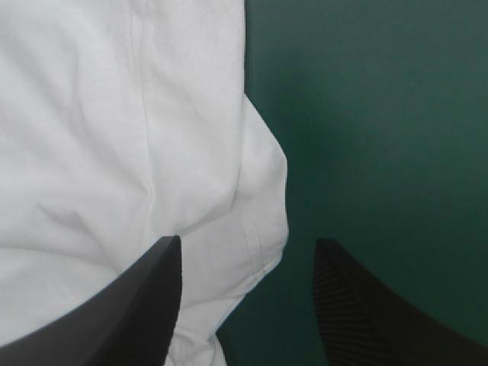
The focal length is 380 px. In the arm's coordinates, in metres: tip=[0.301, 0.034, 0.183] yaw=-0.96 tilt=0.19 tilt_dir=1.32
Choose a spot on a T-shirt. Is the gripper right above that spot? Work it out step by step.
T-shirt: pixel (115, 114)
Going straight down, the gripper lands at: (267, 182)
Gap right in the picture ≈ -0.087 m
Gap up in the picture ≈ 0.039 m
Picture right, in the arm's axes = (cos(yaw), sin(yaw)) = (cos(-0.96), sin(-0.96)) = (0.574, -0.819)
Picture up, in the arm's axes = (-sin(yaw), cos(yaw)) = (0.819, 0.574)
Move = gap right × picture right + gap up × picture up = -0.087 × (0.574, -0.819) + 0.039 × (0.819, 0.574) = (-0.018, 0.094) m
Target = tip + move = (0.301, 0.034) + (-0.018, 0.094) = (0.283, 0.128) m
Distance to move = √((-0.018)² + 0.094²) = 0.096 m
Lined up (within 0.02 m)? 0.096 ≥ 0.02, so no
